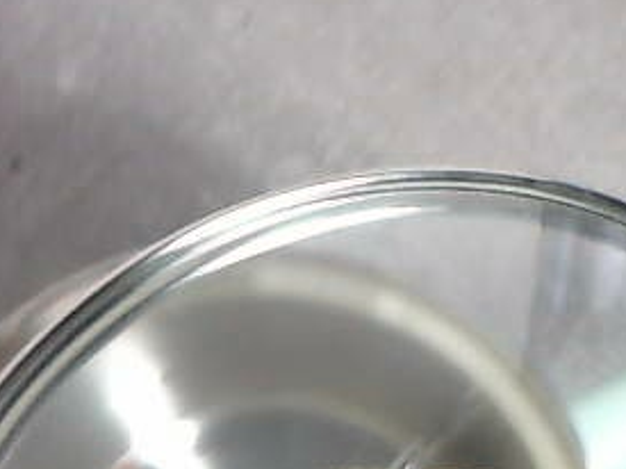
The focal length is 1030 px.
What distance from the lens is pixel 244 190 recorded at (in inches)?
15.78

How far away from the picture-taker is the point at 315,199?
165mm

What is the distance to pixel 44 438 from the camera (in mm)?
155

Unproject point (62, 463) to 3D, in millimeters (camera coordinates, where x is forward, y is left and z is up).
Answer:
(157, 36, -34)

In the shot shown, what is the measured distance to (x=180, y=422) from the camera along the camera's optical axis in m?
0.165

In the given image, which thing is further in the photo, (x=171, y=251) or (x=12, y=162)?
(x=12, y=162)

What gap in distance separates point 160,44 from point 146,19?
12mm

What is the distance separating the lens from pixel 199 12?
0.429 m

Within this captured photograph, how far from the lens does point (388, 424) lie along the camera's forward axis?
6.84 inches

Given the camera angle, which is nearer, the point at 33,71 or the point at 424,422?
the point at 424,422

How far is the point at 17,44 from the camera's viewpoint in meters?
0.423

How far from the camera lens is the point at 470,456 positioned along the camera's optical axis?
17.7 centimetres

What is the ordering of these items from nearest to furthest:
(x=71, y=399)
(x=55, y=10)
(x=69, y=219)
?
(x=71, y=399) → (x=69, y=219) → (x=55, y=10)

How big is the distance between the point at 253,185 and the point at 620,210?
0.812 ft

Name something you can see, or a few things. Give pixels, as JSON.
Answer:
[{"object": "glass", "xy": [185, 447]}]

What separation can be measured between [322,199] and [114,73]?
0.885 ft

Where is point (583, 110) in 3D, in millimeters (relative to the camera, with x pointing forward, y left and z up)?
(413, -109, 51)

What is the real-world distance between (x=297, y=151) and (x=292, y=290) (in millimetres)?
243
